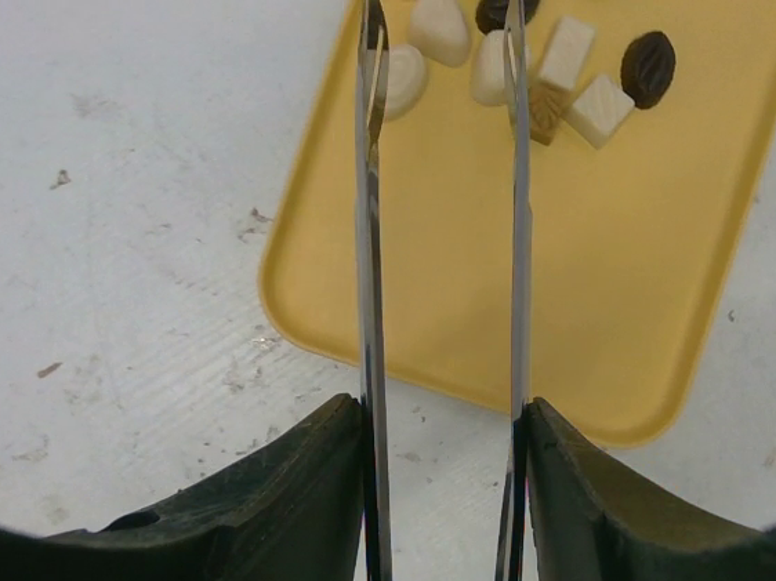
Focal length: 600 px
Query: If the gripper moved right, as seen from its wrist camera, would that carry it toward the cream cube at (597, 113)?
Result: Yes.
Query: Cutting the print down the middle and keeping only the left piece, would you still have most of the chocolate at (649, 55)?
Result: No.
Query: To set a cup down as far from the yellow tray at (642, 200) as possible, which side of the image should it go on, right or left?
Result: Left.
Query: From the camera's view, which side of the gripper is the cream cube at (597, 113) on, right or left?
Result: Right.
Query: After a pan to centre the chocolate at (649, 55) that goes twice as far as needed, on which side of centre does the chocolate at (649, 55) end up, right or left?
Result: Left.
